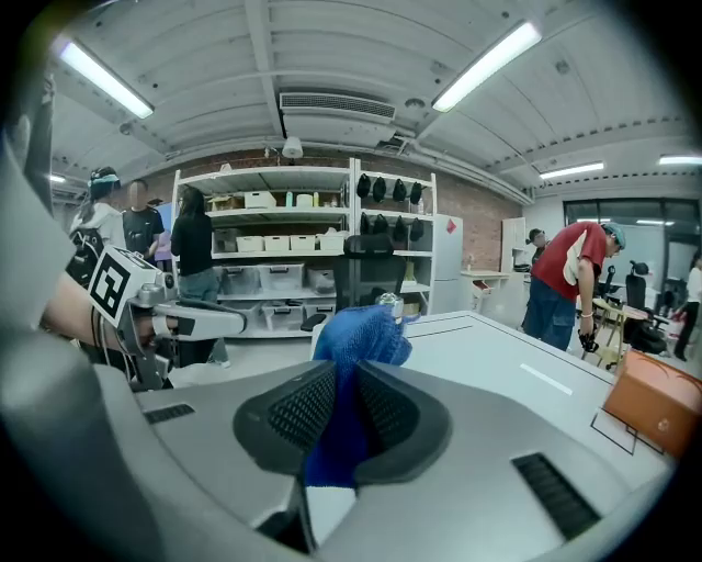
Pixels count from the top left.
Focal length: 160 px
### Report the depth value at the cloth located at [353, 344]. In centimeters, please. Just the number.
10.6

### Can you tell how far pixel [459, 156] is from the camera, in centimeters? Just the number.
239.4

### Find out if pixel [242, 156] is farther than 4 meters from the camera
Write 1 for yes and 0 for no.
0

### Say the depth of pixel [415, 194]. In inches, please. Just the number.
65.6

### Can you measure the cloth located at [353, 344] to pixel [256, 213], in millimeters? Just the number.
1772

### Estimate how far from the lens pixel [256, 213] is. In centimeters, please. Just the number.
144.9

